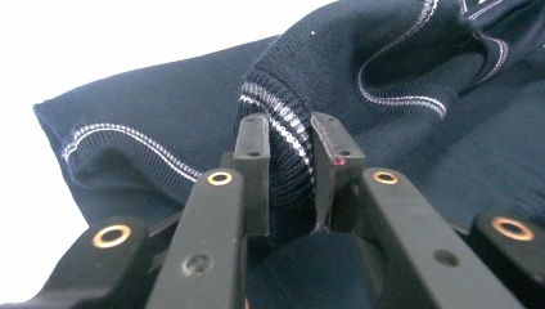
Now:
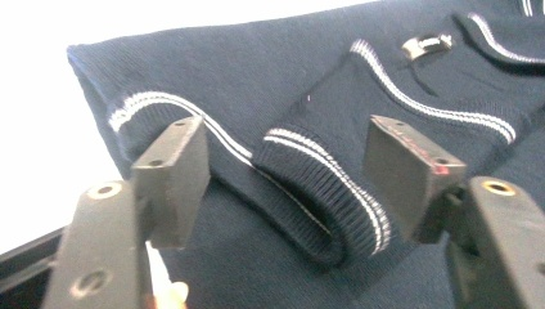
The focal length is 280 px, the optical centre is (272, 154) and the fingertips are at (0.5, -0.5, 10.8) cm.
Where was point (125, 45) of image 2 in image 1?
[77, 92]
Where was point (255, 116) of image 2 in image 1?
[202, 138]
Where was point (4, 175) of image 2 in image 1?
out of view
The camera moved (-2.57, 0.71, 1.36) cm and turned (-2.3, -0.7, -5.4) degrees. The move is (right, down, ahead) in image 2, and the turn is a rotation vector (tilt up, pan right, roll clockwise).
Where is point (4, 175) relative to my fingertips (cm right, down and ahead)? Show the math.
Match in image 1: out of view, so can't triangulate
Estimated depth ≈ 14.2 cm
Right of the camera = (x - centre x) · depth / focal length = (4 - 272) · 14.2 / 280 = -13.6 cm
Down from the camera = (y - centre y) · depth / focal length = (175 - 154) · 14.2 / 280 = 1.1 cm
From the fingertips = (right, down, depth) - fingertips = (-13.6, 1.1, 14.2) - (0.5, -0.5, 10.8) = (-14.1, 1.6, 3.4) cm
Is that point where the fingertips would close? no
